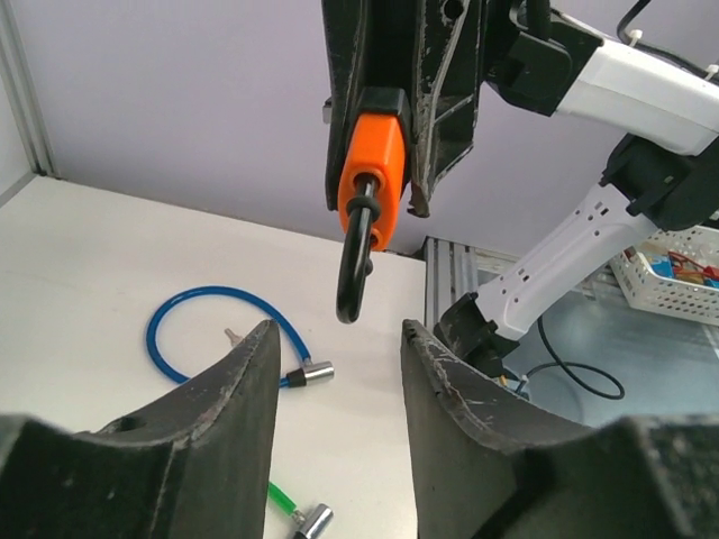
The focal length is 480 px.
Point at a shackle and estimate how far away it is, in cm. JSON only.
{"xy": [354, 270], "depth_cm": 13.9}
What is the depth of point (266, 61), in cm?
72.6
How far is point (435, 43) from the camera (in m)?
0.188
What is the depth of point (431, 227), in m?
0.891
